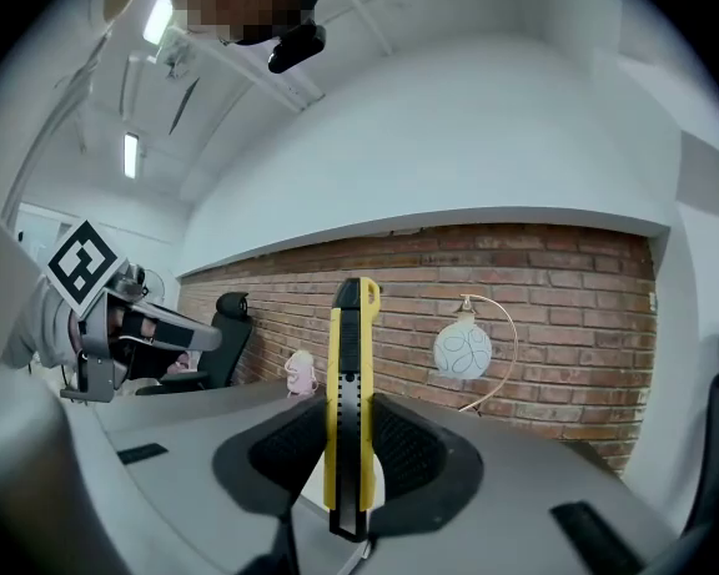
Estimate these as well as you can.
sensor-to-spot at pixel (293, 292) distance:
39.0 inches
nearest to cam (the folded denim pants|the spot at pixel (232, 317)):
no folded denim pants in this image
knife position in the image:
(351, 354)
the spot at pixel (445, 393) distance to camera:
20.9 inches
